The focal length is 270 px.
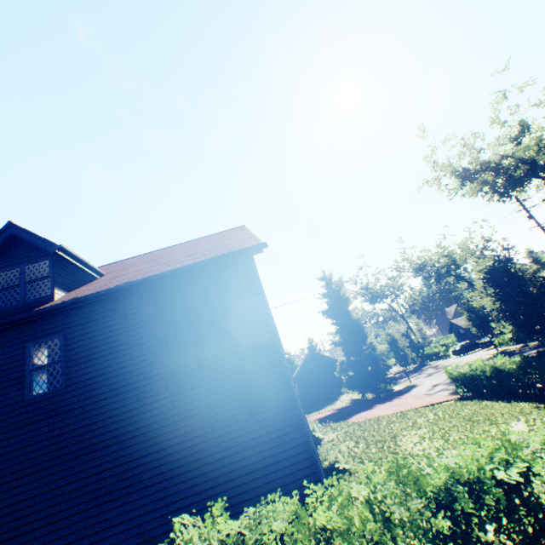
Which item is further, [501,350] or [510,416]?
[501,350]

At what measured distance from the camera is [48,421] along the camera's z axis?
7266 mm

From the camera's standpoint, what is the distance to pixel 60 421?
7.27 meters

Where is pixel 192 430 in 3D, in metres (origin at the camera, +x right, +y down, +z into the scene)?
(-2.11, 4.13, 7.13)

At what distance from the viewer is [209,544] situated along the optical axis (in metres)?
3.30

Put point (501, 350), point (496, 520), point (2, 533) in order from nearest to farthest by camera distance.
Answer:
point (496, 520), point (2, 533), point (501, 350)

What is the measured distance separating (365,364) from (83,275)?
2450cm

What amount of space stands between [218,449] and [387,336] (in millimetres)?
29519

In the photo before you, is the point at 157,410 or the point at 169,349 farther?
the point at 169,349

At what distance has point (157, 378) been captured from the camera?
765 cm

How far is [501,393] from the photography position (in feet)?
45.9

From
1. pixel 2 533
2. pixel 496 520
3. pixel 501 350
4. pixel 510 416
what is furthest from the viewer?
pixel 501 350

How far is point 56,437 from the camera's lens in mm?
7121

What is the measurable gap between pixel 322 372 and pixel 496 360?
70.8 ft

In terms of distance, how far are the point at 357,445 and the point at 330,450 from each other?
2.09 meters

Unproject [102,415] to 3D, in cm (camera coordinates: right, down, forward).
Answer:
(-455, 384, 730)

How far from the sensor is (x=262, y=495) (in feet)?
21.5

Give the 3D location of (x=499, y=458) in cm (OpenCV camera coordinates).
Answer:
(297, 243, 356)

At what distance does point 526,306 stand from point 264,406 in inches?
606

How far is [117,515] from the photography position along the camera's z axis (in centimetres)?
646

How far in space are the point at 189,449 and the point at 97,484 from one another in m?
2.31

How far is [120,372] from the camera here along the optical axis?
7.73 meters

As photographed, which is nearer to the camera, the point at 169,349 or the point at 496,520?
the point at 496,520
